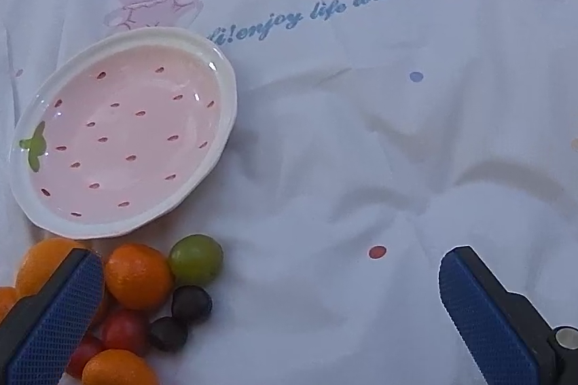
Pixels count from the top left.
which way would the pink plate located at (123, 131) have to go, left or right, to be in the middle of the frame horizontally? right
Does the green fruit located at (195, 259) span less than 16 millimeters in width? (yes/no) no
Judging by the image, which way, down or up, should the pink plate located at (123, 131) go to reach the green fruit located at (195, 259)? down
